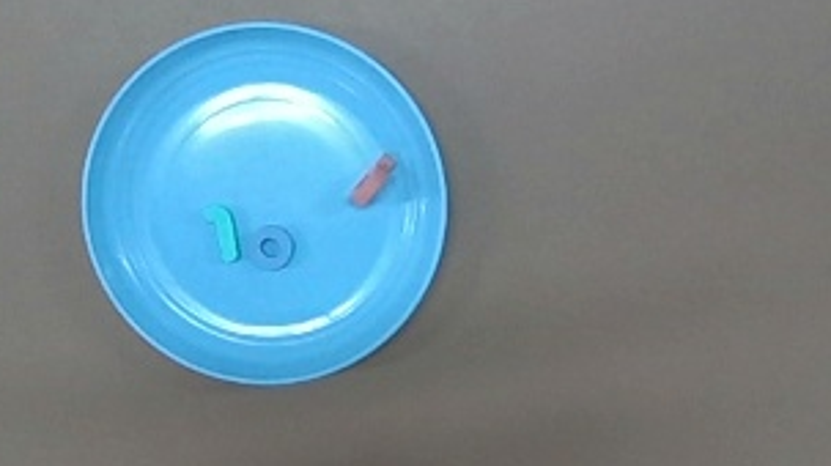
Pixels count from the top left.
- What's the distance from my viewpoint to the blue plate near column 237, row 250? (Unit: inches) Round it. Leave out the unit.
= 23
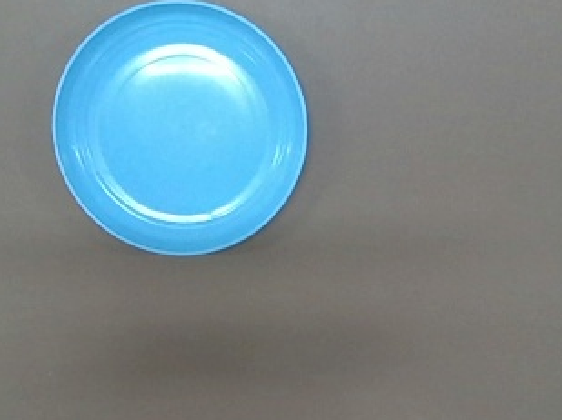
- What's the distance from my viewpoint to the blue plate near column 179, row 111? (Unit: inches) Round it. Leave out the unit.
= 22
